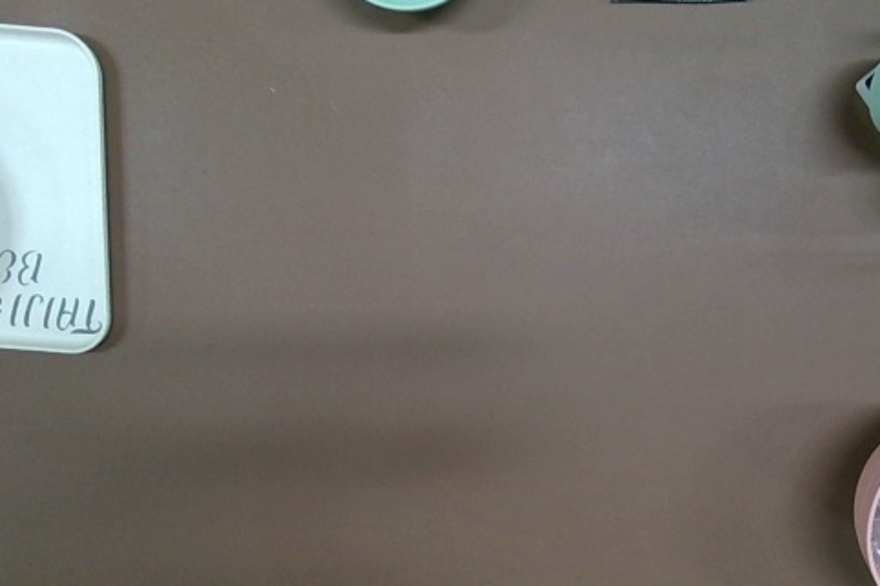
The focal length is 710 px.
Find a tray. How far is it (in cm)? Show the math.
Position in the image: (20, 84)
Opposite edges: (26, 28), (26, 349)
Size in pixels = 349 - 28 = 321 px
Real size ~ 26.7 cm
Depth = focal length * real size / size in pixels = 710 * 26.7 / 321 = 59.1 cm
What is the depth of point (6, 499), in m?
0.650
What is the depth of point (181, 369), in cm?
62.7
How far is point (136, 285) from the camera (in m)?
0.613
